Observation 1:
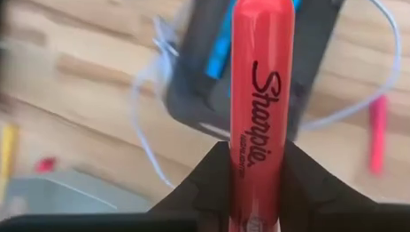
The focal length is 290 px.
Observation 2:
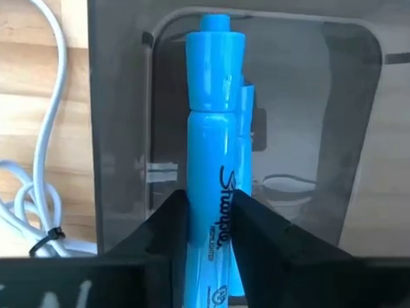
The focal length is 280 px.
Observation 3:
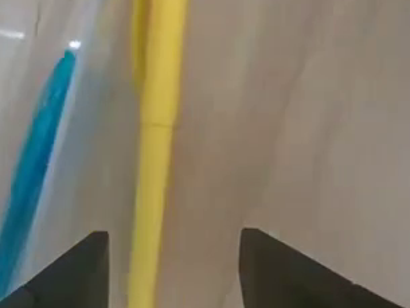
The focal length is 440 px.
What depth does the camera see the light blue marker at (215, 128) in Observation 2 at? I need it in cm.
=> 8.6
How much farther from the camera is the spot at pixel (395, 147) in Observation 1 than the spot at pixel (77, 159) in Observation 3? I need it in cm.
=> 16.1
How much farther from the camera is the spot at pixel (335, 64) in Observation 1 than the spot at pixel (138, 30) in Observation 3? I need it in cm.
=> 18.2
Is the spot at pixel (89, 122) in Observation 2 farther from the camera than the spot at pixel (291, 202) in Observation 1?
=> yes
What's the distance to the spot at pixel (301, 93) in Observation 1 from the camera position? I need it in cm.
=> 30.9
